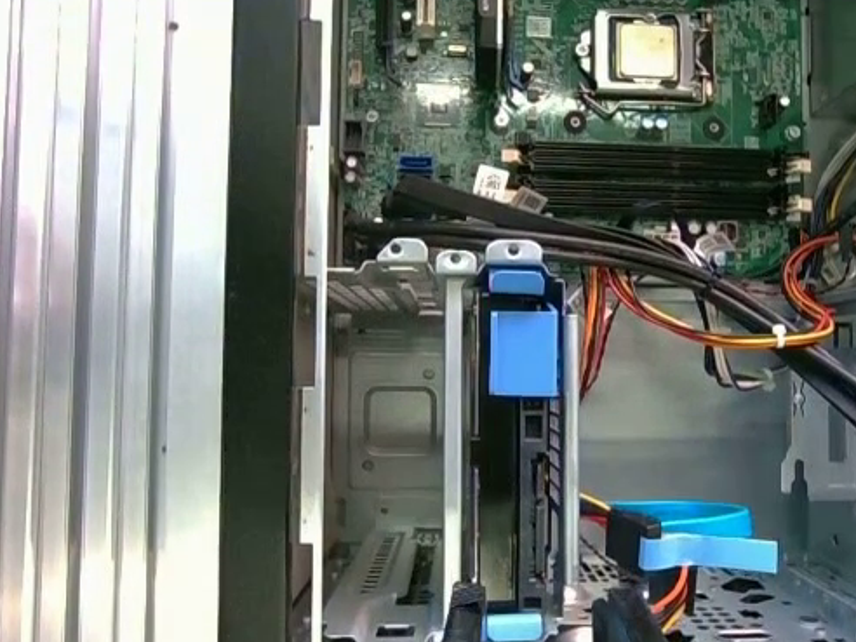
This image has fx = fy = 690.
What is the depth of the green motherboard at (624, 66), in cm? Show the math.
Physical span ~ 24.3 cm
Opposite edges: (345, 66), (801, 66)
Span in the image = 801 - 345 = 456 px
Distance from the camera = focal length * physical span / span in the image = 690 * 24.3 / 456 = 36.8 cm
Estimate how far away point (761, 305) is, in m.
0.291
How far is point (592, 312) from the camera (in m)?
0.298
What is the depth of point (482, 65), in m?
0.309
